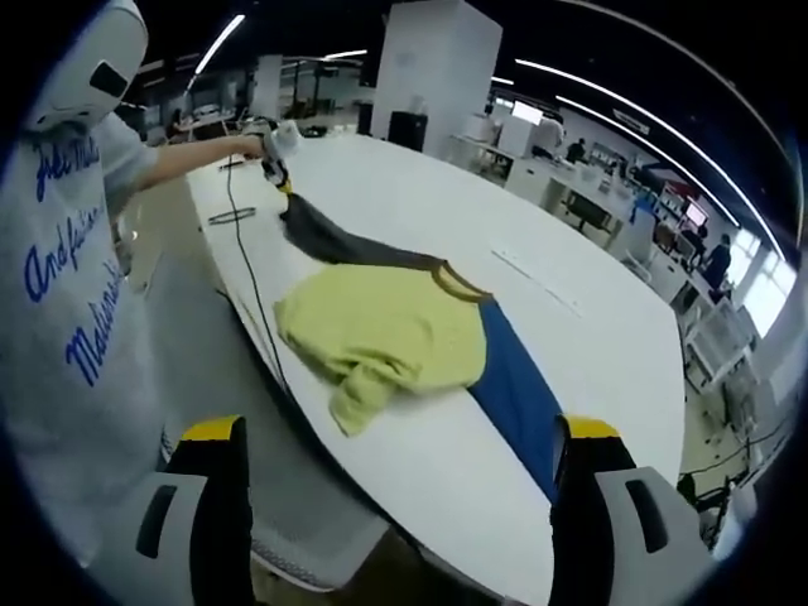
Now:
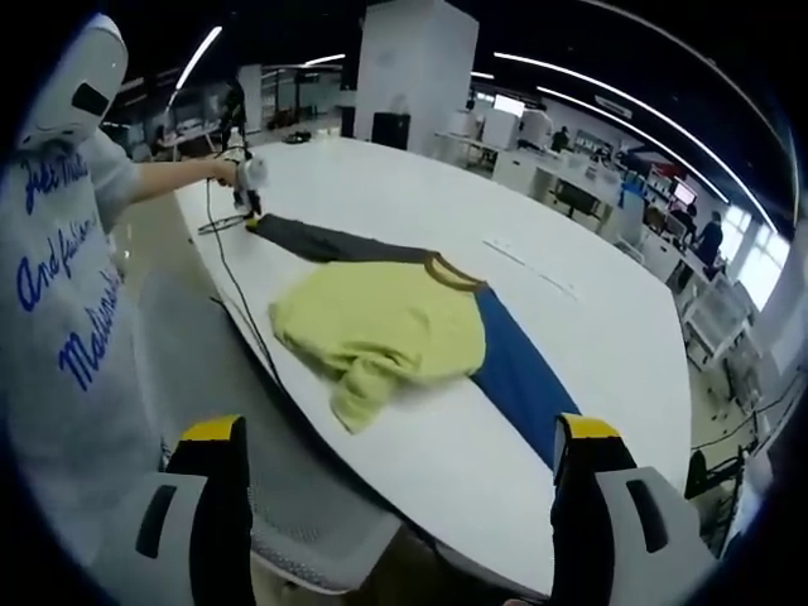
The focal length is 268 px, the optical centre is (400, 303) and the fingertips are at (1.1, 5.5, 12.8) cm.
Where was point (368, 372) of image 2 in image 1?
[368, 378]
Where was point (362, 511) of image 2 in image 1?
[352, 513]
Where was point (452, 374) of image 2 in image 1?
[450, 385]
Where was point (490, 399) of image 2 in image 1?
[485, 412]
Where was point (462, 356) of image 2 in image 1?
[462, 368]
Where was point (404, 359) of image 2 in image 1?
[404, 367]
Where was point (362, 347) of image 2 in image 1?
[365, 353]
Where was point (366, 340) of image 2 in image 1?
[369, 346]
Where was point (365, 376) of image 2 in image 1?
[364, 382]
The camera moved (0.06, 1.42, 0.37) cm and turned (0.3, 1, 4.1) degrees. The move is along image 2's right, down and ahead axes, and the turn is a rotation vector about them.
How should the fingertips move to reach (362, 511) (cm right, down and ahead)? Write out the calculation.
Match in image 1: (352, 513)
Lens distortion: too large to triangulate
Depth ≈ 21.9 cm
Right of the camera ≈ -4.0 cm
Down from the camera ≈ 22.2 cm
From the fingertips = (right, down, depth) - fingertips = (-4.0, 22.2, 21.9) - (1.1, 5.5, 12.8) = (-5.1, 16.7, 9.1) cm
Between the fingers? no
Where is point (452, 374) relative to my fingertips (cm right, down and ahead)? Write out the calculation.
Match in image 1: (450, 385)
Lens distortion: small
Without the rotation = (450, 385) rotated by (-0.3, -1, -4.1) degrees = (451, 383)
Shift in y = 383 - 374 = 9 px, too small to triangulate
Depth ≈ 33.6 cm
Right of the camera ≈ 6.8 cm
Down from the camera ≈ 9.3 cm
From the fingertips = (right, down, depth) - fingertips = (6.8, 9.3, 33.6) - (1.1, 5.5, 12.8) = (5.7, 3.8, 20.8) cm
Between the fingers? no
